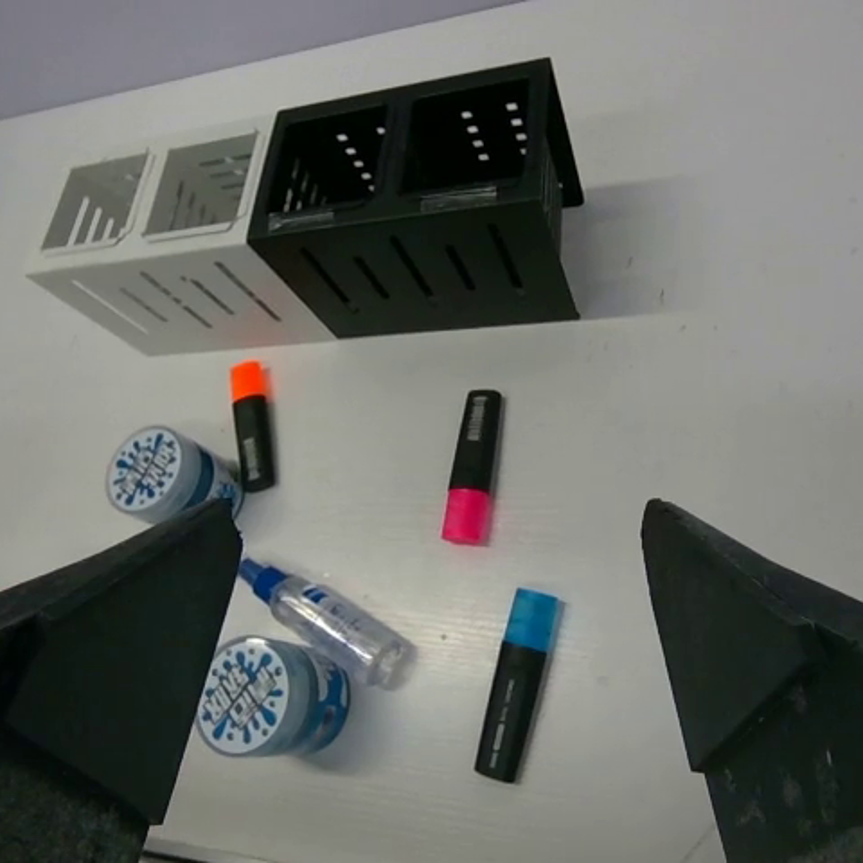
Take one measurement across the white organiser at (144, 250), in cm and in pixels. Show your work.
Real size ≈ 15.7 cm
Opposite edges: (141, 148), (190, 350)
Apparent size = √((190 − 141)² + (350 − 148)²) = 208 px
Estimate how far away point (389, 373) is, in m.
0.521
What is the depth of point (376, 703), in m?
0.431
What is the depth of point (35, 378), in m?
0.642
